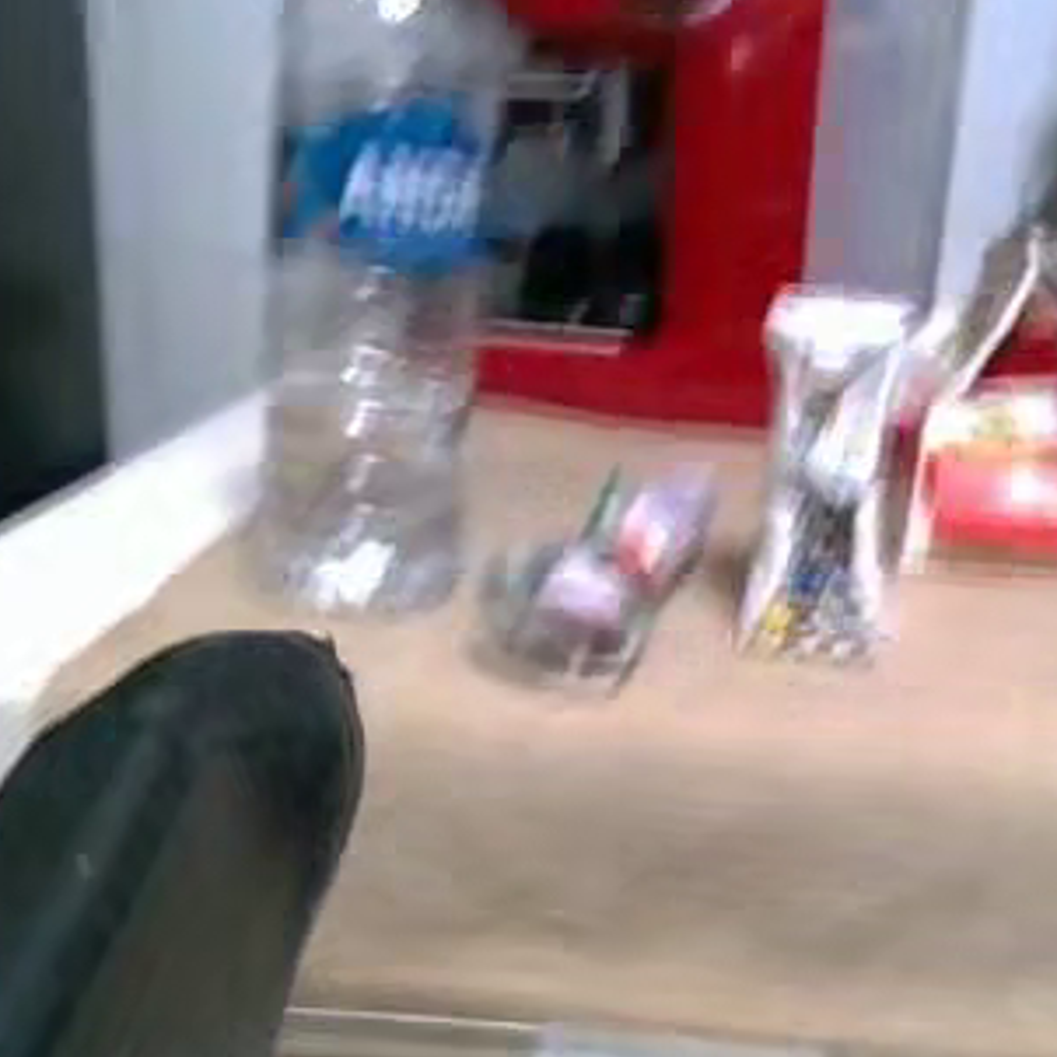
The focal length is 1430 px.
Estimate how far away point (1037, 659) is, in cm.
40.8
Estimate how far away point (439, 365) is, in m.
0.40
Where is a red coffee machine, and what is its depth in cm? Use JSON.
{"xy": [740, 1], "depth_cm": 61.3}
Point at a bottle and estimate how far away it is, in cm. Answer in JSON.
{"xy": [400, 54], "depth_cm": 36.5}
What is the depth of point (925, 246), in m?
0.68
